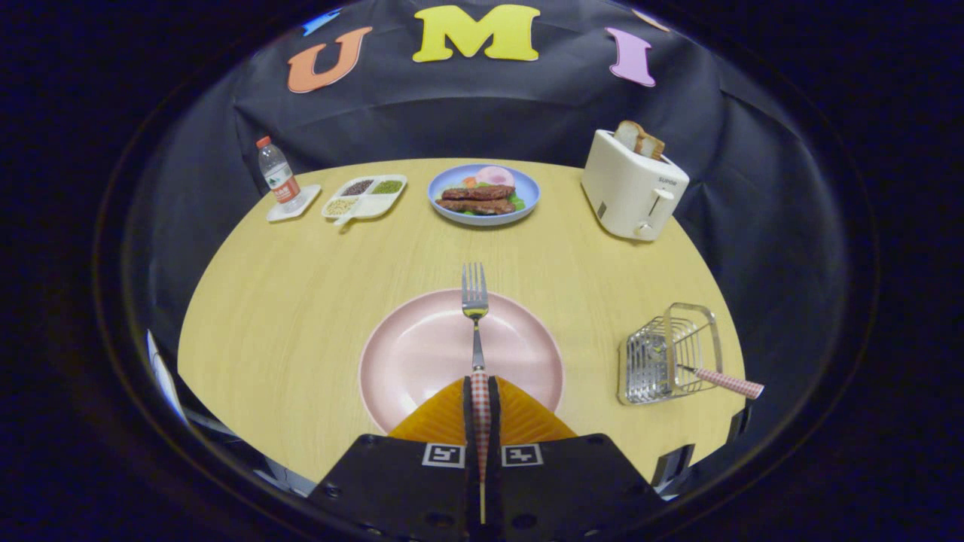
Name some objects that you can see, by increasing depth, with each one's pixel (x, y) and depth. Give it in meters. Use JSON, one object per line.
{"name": "pink plate", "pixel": [423, 345], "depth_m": 0.240}
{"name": "bread slice", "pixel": [629, 134], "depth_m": 0.301}
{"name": "white toaster", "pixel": [632, 195], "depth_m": 0.305}
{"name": "grilled meat", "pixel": [499, 206], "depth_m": 0.357}
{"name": "grilled meat", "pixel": [495, 192], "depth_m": 0.378}
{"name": "white divided dish", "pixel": [340, 206], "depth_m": 0.385}
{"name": "blue plate", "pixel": [528, 190], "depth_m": 0.430}

